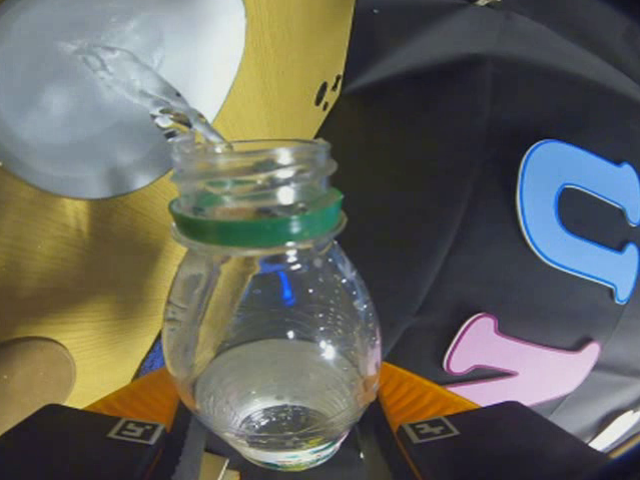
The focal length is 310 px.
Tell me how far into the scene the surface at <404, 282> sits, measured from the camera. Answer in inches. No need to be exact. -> Approximately 15 inches
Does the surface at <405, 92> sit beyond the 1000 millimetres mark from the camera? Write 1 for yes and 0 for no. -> 0
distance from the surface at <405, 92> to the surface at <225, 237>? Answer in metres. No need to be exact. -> Approximately 0.59 metres
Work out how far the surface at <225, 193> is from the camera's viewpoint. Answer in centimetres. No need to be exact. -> Approximately 7 centimetres
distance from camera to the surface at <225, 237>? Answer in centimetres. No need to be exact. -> Approximately 7 centimetres
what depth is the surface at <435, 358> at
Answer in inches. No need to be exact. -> Approximately 14 inches
